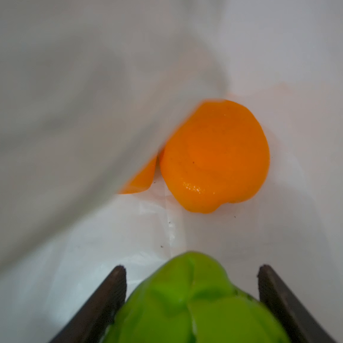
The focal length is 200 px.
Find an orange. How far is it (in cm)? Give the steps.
Location: (215, 158)
Endpoints: (181, 126), (255, 193)
Span in pixels = √((255 - 181)² + (193 - 126)²) = 100 px
True span ≈ 6.3 cm
Depth = focal length · true span / span in pixels = 200 · 6.3 / 100 = 12.6 cm
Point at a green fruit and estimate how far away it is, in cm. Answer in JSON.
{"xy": [196, 310], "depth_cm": 6.3}
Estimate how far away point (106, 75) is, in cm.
19.9
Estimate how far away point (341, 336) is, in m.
0.136
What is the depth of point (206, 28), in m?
0.204
